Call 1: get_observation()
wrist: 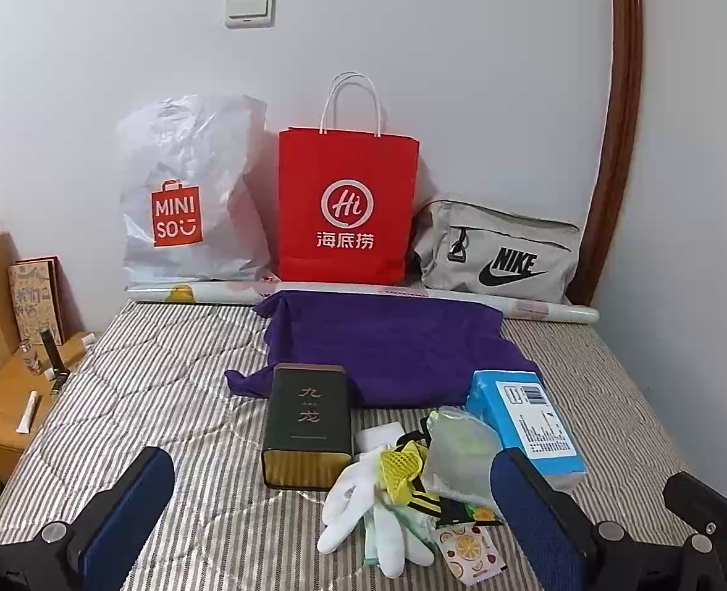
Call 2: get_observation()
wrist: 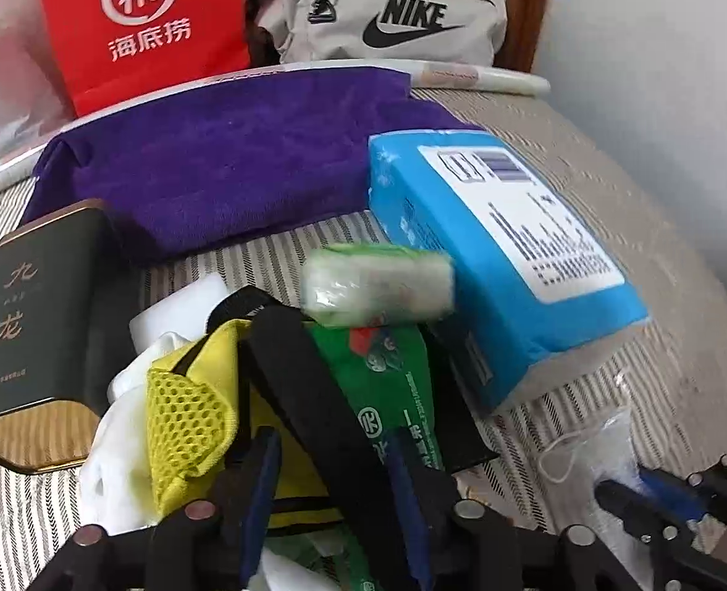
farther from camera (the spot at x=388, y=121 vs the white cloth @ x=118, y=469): spot at x=388, y=121
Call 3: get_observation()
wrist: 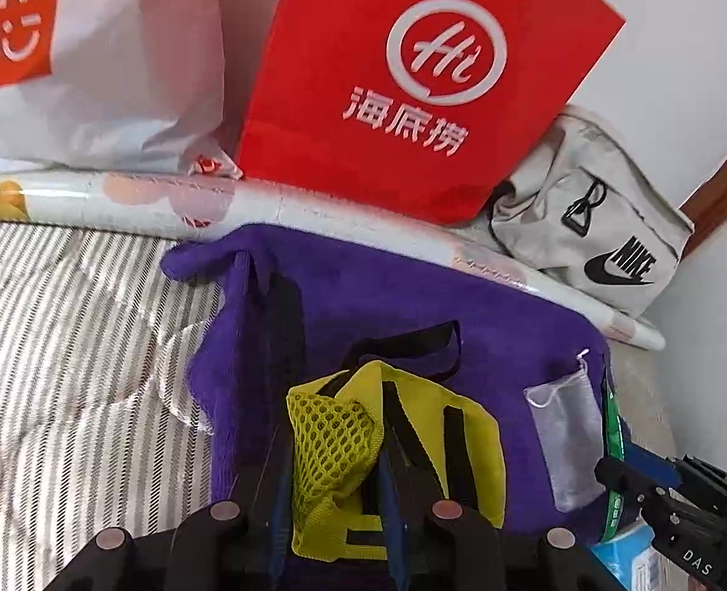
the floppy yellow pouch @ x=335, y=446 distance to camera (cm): 9.9
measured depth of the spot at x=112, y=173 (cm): 19.3
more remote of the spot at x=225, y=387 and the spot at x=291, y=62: spot at x=291, y=62
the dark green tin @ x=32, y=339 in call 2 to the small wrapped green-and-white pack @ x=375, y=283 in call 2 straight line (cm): 13.3
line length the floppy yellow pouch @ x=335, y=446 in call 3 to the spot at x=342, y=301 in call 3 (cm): 15.1
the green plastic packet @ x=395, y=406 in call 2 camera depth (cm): 12.6
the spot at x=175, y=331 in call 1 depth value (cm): 52.4
